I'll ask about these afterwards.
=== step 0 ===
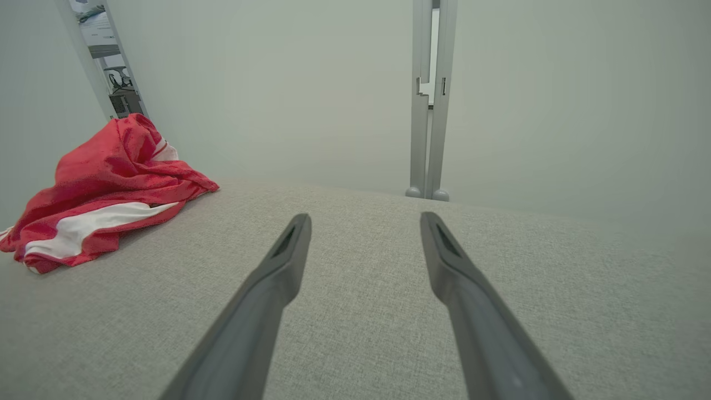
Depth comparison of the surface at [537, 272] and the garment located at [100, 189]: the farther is the garment located at [100, 189].
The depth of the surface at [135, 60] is 873 millimeters.
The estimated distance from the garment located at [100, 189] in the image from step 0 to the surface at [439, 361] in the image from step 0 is 420 millimeters.
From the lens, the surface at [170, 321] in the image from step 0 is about 230 millimeters away.
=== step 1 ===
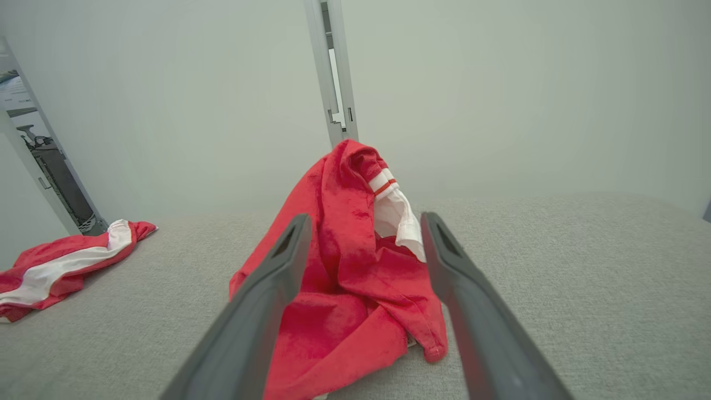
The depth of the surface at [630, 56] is 562 millimeters.
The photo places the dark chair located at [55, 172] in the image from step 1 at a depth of 897 millimeters.
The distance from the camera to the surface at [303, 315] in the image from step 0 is 223 millimeters.
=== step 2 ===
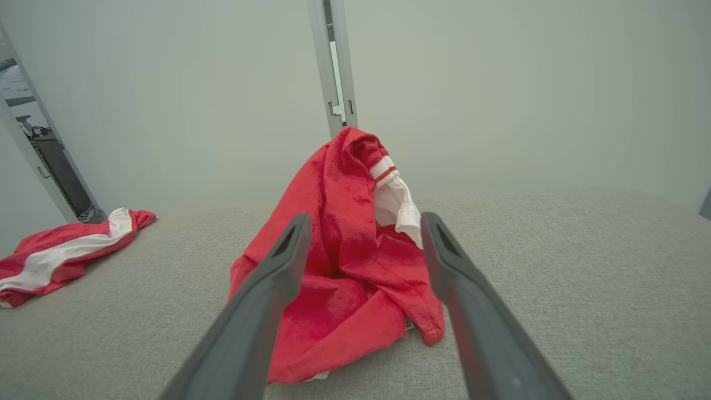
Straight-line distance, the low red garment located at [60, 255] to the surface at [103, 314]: 135 millimeters.
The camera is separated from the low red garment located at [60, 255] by 353 millimeters.
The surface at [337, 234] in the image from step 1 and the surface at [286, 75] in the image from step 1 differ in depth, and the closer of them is the surface at [337, 234] in the image from step 1.
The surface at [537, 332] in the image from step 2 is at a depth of 220 millimeters.
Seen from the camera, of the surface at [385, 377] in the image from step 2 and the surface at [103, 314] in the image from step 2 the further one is the surface at [103, 314] in the image from step 2.
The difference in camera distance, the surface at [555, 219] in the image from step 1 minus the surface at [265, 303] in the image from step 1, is 296 millimeters.
